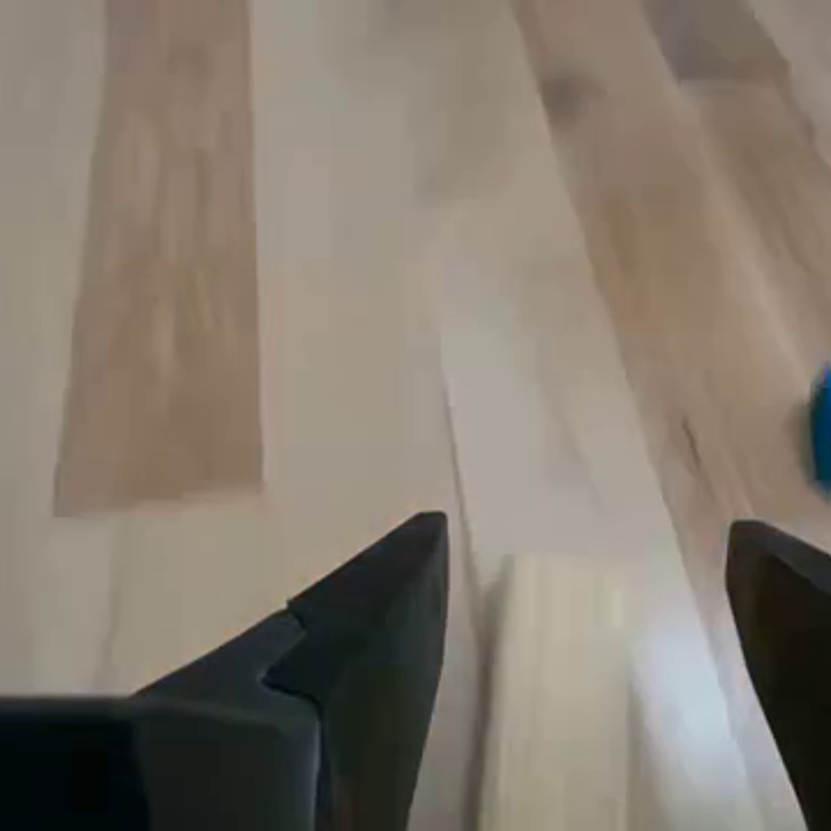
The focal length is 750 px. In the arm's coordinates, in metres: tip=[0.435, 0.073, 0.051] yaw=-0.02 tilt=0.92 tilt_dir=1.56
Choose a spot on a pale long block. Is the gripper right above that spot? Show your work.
Pale long block: at (559, 695)
Spot straight below the gripper: (580, 644)
Offset right in the picture ≈ -0.005 m
Offset up in the picture ≈ -0.010 m
Picture right, in the arm's axes = (cos(yaw), sin(yaw)) = (cos(-0.02), sin(-0.02)) = (1.000, -0.020)
Picture up, in the arm's axes = (-sin(yaw), cos(yaw)) = (0.020, 1.000)
Move = offset right × picture right + offset up × picture up = -0.005 × (1.000, -0.020) + (-0.010) × (0.020, 1.000) = (-0.005, -0.010) m
Goal = tip + move = (0.435, 0.073) + (-0.005, -0.010) = (0.430, 0.063) m
Length of the move = √((-0.005)² + (-0.010)²) = 0.011 m
Lined up (within 0.02 m)? 0.011 < 0.02, so yes
